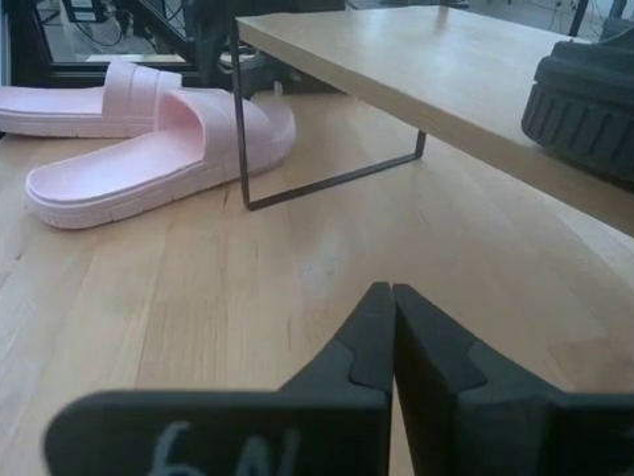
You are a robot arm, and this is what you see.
Input: How far does the spot at (400, 277) lie from the point of view of this shot? Tell me briefly.
Output: 30.3 centimetres, roughly.
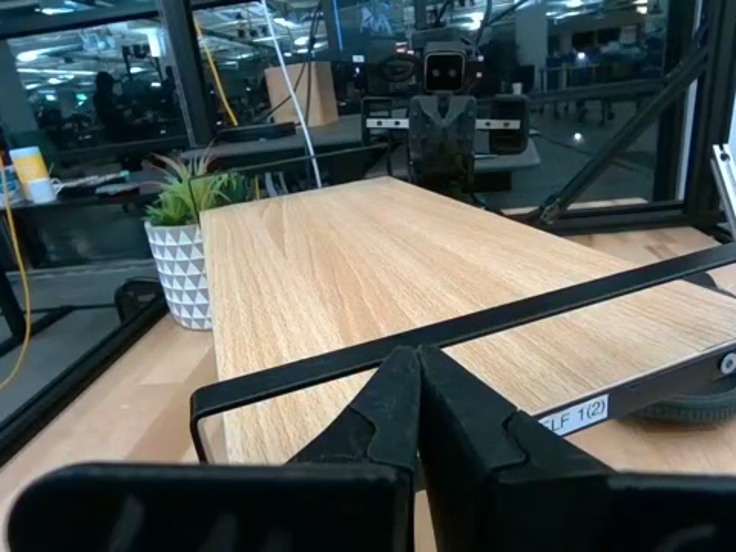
Input: How far does the spot at (71, 226) lie from the point of view of this shot? Tell me briefly.
Output: 285.4 centimetres, roughly.
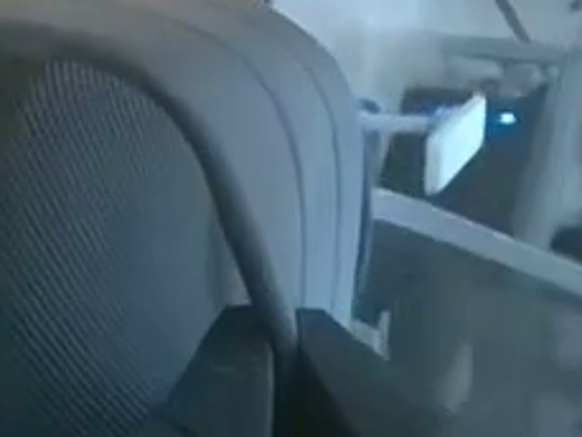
Input: How far does the spot at (479, 255) lie from the point of view of this shot? Tell me briefly.
Output: 129.2 centimetres, roughly.
